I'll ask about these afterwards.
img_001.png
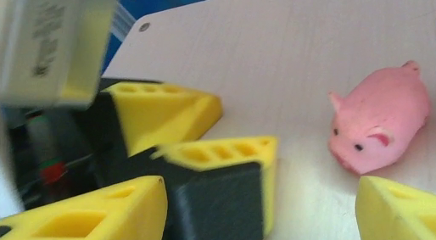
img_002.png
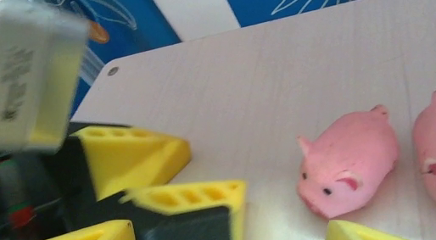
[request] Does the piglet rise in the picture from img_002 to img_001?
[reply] yes
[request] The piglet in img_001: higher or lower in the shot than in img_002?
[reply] higher
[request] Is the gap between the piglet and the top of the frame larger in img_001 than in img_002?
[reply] no
